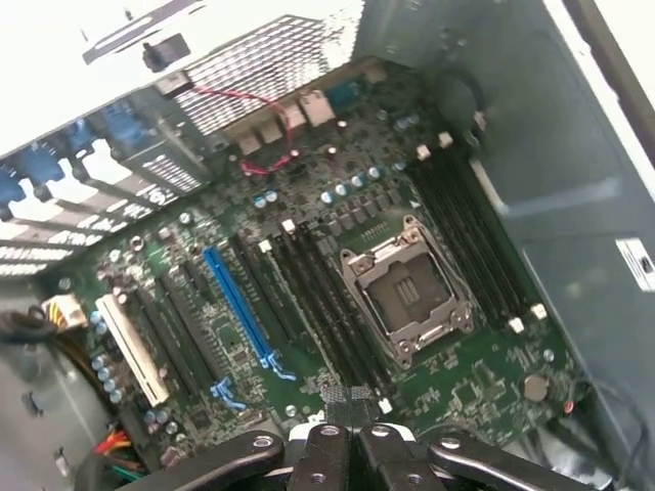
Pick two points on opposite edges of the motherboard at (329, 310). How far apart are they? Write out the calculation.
Real size: about 31.3 cm
Edges: (127, 429), (494, 215)
Size in the image = sqrt((494 - 127)^2 + (429 - 215)^2) = 425 px
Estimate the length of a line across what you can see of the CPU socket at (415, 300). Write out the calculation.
Real size: about 8.4 cm
Edges: (383, 243), (437, 339)
Size in the image = sqrt((437 - 383)^2 + (339 - 243)^2) = 110 px
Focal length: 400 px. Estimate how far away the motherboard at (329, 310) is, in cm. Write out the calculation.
Depth = focal length * real size / size in the image = 400 * 31.3 / 425 = 29.5 cm
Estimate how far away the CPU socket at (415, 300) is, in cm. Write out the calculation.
Depth = focal length * real size / size in the image = 400 * 8.4 / 110 = 30.5 cm
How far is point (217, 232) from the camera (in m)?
0.305
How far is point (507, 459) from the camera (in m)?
0.093
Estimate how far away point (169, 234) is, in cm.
30.1
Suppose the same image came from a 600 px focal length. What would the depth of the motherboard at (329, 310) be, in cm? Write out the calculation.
Depth = focal length * real size / size in the image = 600 * 31.3 / 425 = 44.2 cm
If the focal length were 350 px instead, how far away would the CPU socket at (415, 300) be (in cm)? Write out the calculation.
Depth = focal length * real size / size in the image = 350 * 8.4 / 110 = 26.7 cm
